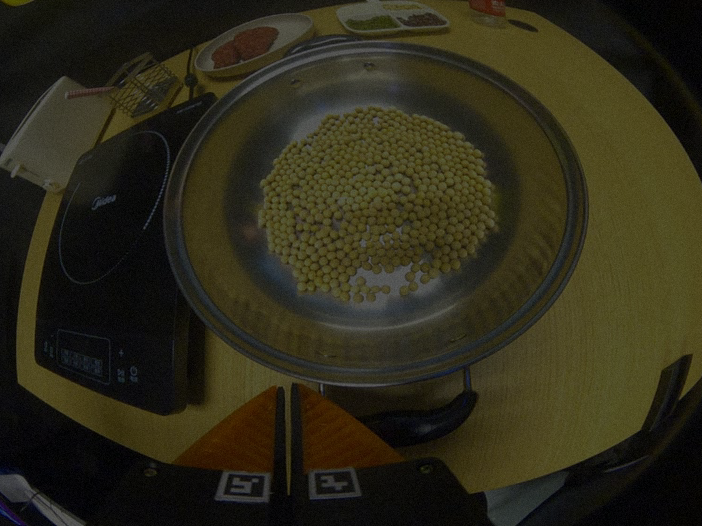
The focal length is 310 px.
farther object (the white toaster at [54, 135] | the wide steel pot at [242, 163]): white toaster
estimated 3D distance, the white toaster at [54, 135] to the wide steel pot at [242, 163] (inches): 15.4
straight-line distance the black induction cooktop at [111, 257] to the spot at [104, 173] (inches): 5.6
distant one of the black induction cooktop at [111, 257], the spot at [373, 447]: black induction cooktop at [111, 257]
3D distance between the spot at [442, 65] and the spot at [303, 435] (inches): 11.2
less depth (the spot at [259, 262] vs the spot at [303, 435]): spot at [303, 435]
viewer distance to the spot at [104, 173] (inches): 10.0
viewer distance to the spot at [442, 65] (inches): 7.4
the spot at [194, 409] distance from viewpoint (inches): 8.3
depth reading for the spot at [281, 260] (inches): 8.2
